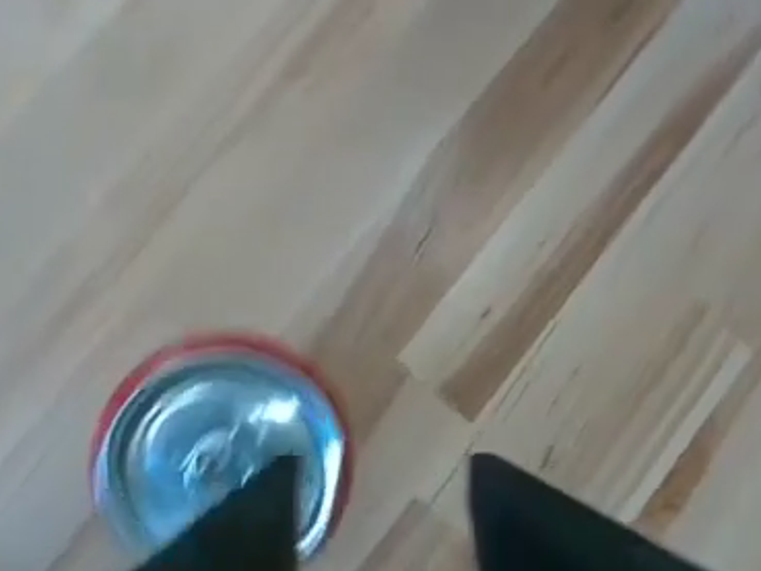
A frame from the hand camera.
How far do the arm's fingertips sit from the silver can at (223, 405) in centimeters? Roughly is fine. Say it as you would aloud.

Six centimetres.

